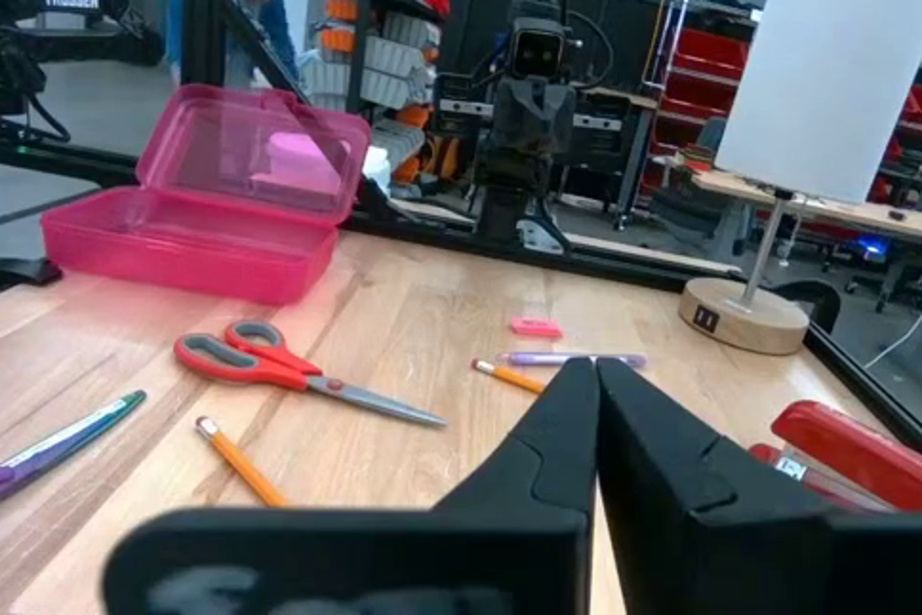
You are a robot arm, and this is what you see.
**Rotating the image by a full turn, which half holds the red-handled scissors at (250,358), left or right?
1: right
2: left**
2

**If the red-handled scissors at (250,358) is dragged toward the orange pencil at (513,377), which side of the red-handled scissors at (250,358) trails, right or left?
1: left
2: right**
1

